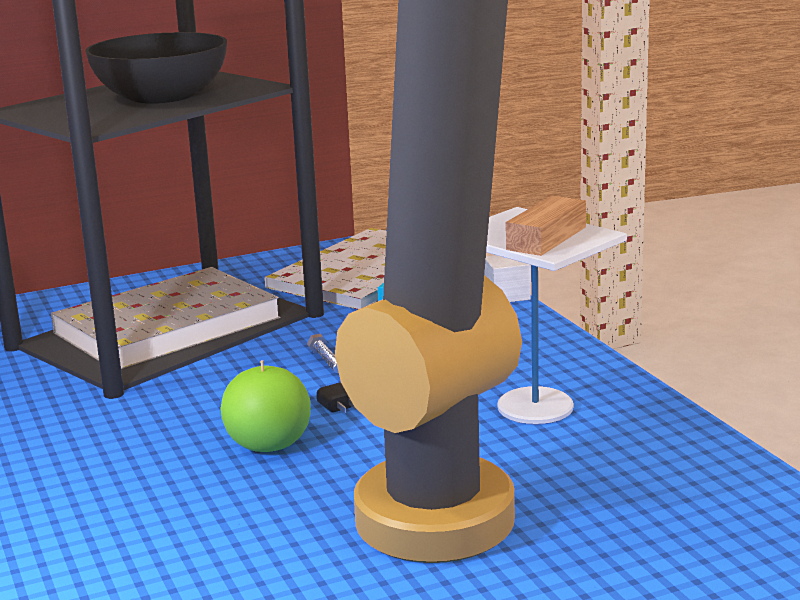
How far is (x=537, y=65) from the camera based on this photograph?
15.474 ft

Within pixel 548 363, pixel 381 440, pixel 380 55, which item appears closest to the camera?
pixel 381 440

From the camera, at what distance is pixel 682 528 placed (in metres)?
1.13

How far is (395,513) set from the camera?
1.10 metres

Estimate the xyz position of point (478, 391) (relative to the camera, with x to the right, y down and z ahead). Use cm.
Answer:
(6.3, 7.3, 109.8)

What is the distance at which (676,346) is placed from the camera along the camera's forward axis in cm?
378.5

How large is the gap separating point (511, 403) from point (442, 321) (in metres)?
0.32

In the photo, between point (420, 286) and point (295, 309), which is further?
point (295, 309)

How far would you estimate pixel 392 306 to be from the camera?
105.2 centimetres

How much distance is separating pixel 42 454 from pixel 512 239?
48.8 centimetres

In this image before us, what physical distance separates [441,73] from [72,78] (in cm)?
47.7

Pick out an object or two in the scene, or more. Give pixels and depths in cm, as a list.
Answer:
- bolt (323, 350): 147.4 cm
- bowl (158, 72): 141.0 cm

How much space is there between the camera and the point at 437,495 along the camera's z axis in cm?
110.5

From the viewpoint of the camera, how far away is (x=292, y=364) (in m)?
1.48

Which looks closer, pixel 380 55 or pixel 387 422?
pixel 387 422

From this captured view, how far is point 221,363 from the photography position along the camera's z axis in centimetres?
148.8

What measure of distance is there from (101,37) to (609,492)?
3.648ft

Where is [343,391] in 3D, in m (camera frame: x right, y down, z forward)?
(-0.056, 0.091, 1.366)
